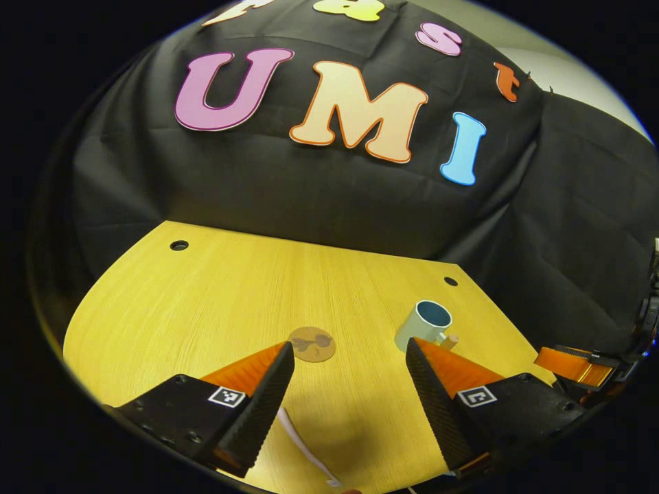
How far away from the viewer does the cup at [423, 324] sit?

around 31 cm

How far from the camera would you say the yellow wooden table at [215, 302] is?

around 37 cm

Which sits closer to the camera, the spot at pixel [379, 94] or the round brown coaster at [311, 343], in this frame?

the round brown coaster at [311, 343]

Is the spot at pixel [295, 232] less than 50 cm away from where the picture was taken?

no

